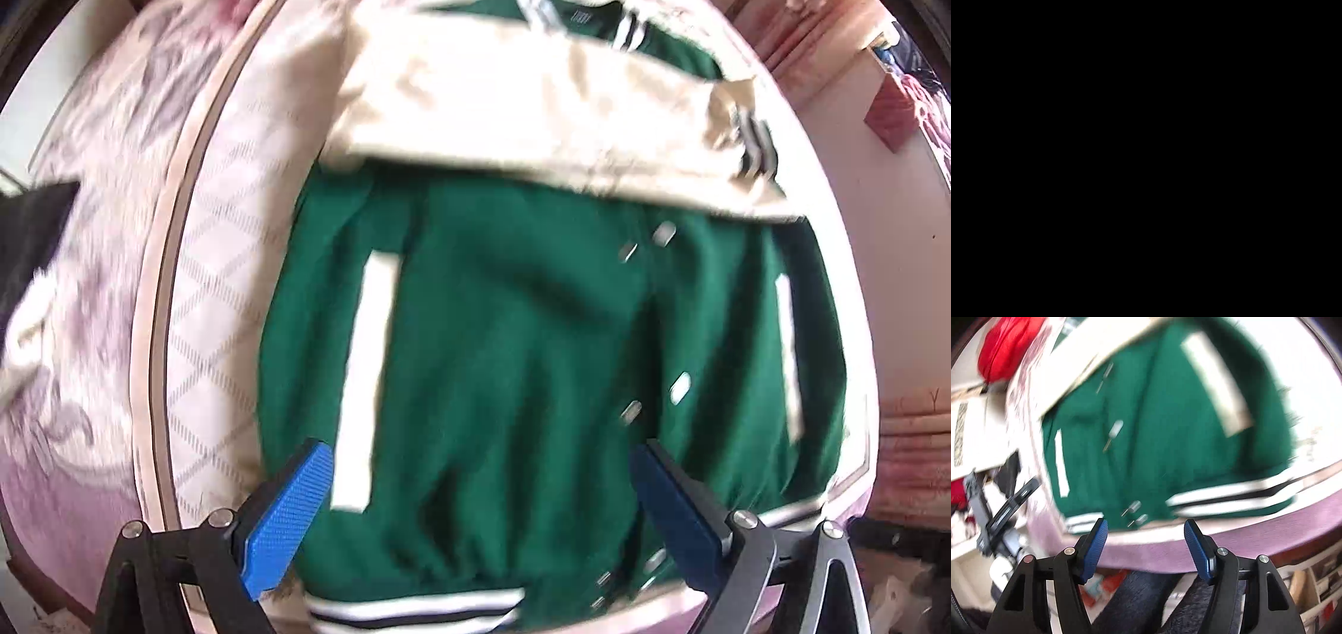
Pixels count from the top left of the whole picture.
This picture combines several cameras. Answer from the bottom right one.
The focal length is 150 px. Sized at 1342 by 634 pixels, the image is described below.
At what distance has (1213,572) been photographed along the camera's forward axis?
0.189ft

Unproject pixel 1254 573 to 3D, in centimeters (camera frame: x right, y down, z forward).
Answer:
(5.6, 4.7, 5.1)

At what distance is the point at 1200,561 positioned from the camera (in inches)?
2.74

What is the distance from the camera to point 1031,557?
0.057 metres

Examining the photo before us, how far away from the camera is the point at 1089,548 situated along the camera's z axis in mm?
76

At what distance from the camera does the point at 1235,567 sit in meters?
0.053

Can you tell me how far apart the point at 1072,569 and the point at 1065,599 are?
23mm

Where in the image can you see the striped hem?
[1231,497]

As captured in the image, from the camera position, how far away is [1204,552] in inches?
2.69

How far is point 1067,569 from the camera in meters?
0.054

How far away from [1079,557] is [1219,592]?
0.223 ft

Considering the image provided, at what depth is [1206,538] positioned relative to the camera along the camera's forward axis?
0.081m

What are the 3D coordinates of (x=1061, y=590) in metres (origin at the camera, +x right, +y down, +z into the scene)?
(-0.034, 0.043, 0.041)

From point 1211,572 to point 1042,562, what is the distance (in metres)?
0.088
